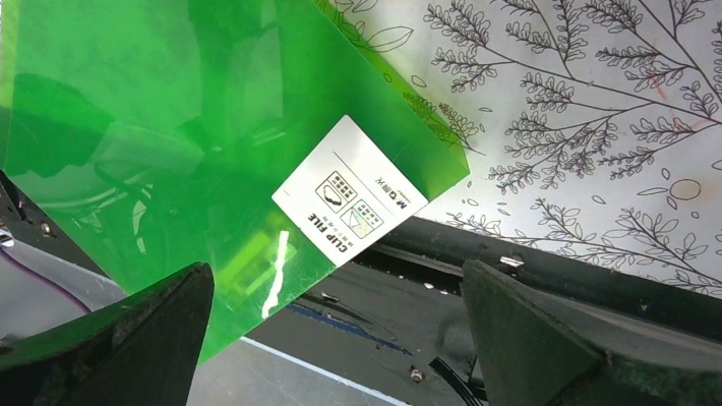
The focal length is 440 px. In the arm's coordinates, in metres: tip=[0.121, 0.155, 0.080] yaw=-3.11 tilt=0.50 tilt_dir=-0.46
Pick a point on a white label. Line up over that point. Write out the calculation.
White label: at (345, 196)
Where the gripper would land: (397, 182)
Error right in the image: about -0.024 m
Error up in the image: about -0.015 m
Image right, in the arm's axes = (cos(yaw), sin(yaw)) = (cos(-3.11), sin(-3.11)) = (-1.000, -0.032)
Image up, in the arm's axes = (-sin(yaw), cos(yaw)) = (0.032, -1.000)
Move = error right * image right + error up * image up = -0.024 * (-1.000, -0.032) + (-0.015) * (0.032, -1.000) = (0.024, 0.016) m
Target = tip + move = (0.121, 0.155) + (0.024, 0.016) = (0.145, 0.171) m
Length of the move = sqrt(0.024^2 + 0.016^2) = 0.029 m
Already lined up (within 0.02 m)? 0.029 >= 0.02, so no
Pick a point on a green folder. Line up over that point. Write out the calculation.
Green folder: at (183, 74)
Where the gripper would land: (397, 182)
Error right in the image: about -0.125 m
Error up in the image: about 0.026 m
Image right, in the arm's axes = (cos(yaw), sin(yaw)) = (cos(-3.11), sin(-3.11)) = (-1.000, -0.032)
Image up, in the arm's axes = (-sin(yaw), cos(yaw)) = (0.032, -1.000)
Move = error right * image right + error up * image up = -0.125 * (-1.000, -0.032) + 0.026 * (0.032, -1.000) = (0.126, -0.022) m
Target = tip + move = (0.121, 0.155) + (0.126, -0.022) = (0.247, 0.133) m
Length of the move = sqrt(0.126^2 + (-0.022)^2) = 0.128 m
Already lined up (within 0.02 m)? 0.128 >= 0.02, so no
